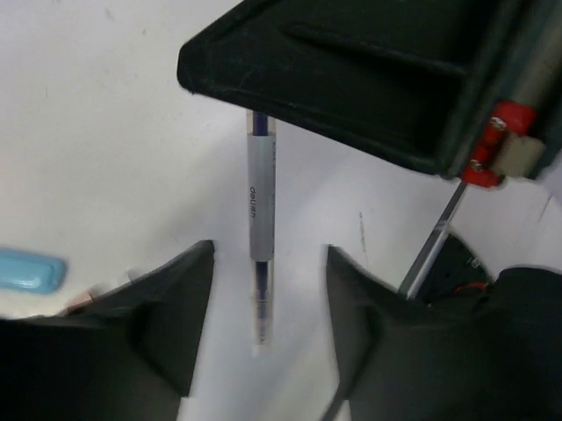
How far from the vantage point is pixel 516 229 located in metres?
0.459

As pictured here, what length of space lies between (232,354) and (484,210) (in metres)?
0.361

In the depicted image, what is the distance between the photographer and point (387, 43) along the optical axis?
0.288 ft

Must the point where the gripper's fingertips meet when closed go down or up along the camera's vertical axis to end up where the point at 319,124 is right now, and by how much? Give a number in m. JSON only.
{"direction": "up", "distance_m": 0.042}

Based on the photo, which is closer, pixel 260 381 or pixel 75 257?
pixel 75 257

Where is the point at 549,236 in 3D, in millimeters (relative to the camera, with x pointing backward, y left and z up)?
(-487, -383, -32)

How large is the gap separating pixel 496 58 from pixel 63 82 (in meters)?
0.289

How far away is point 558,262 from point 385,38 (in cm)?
55.2

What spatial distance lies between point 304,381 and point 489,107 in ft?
0.917

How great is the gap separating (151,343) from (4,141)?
237 millimetres

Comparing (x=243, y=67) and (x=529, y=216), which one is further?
(x=529, y=216)

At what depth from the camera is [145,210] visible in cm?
26.6

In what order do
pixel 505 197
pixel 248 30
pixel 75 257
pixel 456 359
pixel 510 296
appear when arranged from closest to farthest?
pixel 456 359, pixel 248 30, pixel 75 257, pixel 510 296, pixel 505 197

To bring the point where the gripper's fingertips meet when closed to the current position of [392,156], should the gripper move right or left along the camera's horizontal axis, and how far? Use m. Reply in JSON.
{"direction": "right", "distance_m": 0.035}

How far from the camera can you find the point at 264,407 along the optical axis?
27.7cm

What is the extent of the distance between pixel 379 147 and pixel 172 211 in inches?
8.52

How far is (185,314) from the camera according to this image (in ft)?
0.360

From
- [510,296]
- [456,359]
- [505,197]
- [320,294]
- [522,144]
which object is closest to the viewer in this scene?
[456,359]

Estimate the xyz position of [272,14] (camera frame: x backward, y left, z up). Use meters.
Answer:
(-0.093, 0.002, 0.054)

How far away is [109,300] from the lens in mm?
83

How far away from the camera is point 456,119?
80 mm

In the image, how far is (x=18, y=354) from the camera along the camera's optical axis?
4.5 centimetres

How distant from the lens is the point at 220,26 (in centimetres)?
9.7

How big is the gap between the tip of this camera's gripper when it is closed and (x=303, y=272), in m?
0.172

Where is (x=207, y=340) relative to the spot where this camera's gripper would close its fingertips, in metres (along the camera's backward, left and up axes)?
(-0.119, 0.051, -0.083)

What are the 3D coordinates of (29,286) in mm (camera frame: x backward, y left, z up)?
(-216, 159, -46)
